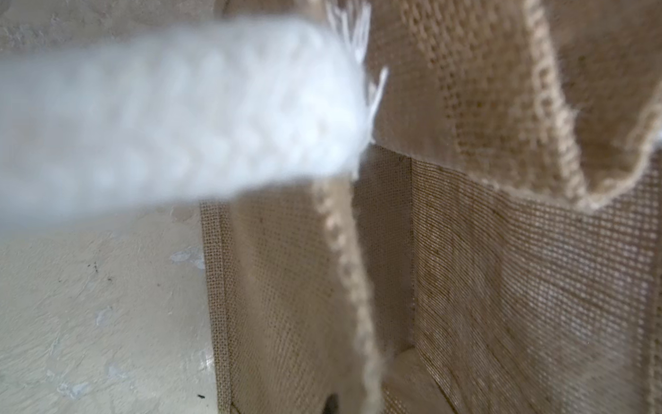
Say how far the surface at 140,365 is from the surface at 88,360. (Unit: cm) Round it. Estimated: 3 cm.
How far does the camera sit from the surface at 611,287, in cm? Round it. Close to 10 cm.
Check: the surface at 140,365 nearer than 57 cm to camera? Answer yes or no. yes
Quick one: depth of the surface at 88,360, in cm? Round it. The surface at 88,360 sits about 27 cm away.
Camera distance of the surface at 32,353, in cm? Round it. The surface at 32,353 sits about 26 cm away.
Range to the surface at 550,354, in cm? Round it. Maybe 12 cm.
